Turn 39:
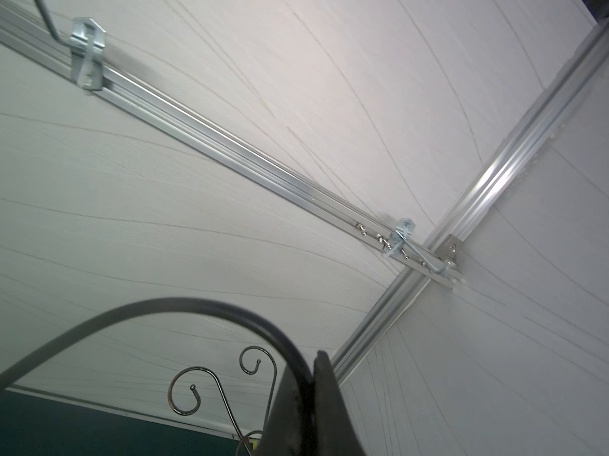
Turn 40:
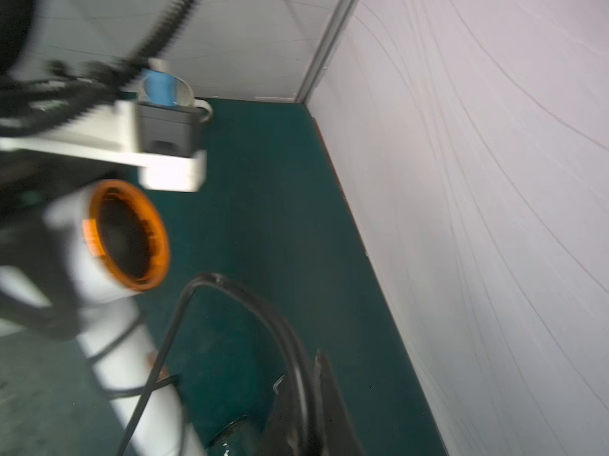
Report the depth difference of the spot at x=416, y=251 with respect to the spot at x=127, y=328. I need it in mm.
about 365 millimetres
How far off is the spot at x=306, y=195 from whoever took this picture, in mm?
about 648 millimetres
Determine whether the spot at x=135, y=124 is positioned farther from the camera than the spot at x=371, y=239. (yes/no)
no
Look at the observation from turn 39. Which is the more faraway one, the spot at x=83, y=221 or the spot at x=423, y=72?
the spot at x=83, y=221
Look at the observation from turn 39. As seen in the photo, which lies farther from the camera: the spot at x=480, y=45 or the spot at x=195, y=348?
the spot at x=195, y=348
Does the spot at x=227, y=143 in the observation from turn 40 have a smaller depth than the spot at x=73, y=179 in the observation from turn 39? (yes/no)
no
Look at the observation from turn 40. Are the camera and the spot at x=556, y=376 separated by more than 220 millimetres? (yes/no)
yes
